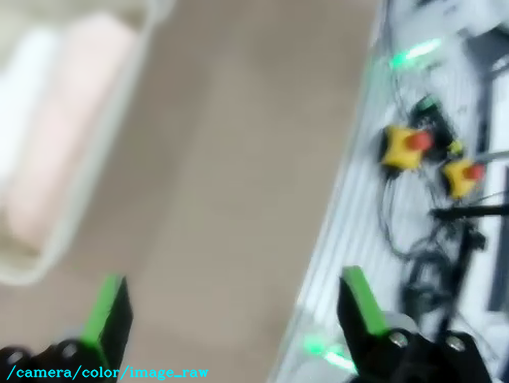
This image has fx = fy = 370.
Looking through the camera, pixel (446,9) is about 67.3 centimeters away.
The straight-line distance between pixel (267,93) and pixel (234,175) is 12.2 centimeters.
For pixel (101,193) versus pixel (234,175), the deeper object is pixel (234,175).
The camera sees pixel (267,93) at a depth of 49.2 centimeters.
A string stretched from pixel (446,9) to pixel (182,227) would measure 70.7 centimeters.
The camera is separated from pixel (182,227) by 43.9 centimeters.
